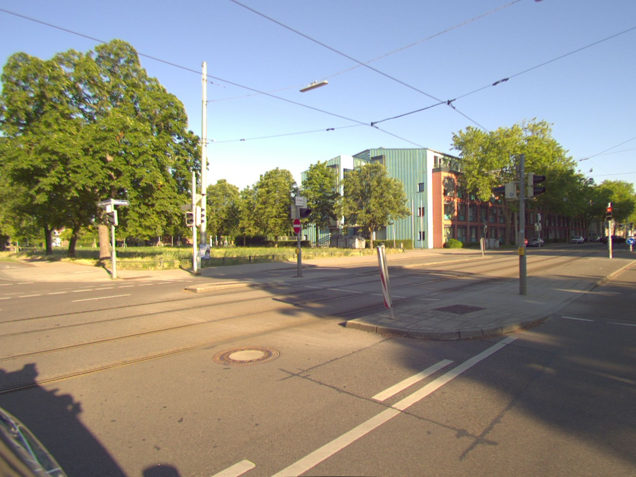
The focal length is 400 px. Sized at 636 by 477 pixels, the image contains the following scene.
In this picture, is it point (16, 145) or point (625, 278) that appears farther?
point (16, 145)

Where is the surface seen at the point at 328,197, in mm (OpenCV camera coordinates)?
(1319, -4636, 46522)

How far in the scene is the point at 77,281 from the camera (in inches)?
673

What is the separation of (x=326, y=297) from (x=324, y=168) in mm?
38588

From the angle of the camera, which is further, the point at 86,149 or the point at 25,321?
the point at 86,149

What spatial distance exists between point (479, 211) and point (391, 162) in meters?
16.5

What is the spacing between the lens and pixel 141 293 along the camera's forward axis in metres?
12.3

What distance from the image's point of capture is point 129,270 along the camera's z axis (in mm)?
20575

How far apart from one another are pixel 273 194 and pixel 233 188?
17.7m

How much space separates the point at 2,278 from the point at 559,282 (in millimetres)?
22907

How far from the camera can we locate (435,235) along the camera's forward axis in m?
53.2

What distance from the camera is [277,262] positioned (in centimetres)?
2654

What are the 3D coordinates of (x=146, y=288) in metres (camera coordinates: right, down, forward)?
(-5.89, 1.67, 13.92)

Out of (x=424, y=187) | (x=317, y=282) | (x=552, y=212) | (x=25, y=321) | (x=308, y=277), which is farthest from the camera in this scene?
(x=552, y=212)

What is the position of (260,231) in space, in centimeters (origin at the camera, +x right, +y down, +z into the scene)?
(-838, -98, 5833)

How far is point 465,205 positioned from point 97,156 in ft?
163

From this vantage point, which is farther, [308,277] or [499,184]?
[499,184]

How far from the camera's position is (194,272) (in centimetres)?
1919

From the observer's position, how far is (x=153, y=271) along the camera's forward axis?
65.9 ft

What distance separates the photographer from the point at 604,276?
1365 cm

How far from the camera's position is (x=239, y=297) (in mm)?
10464

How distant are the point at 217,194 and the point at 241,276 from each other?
47.2m

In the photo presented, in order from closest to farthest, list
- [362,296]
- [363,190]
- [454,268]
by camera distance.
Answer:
[362,296] < [454,268] < [363,190]
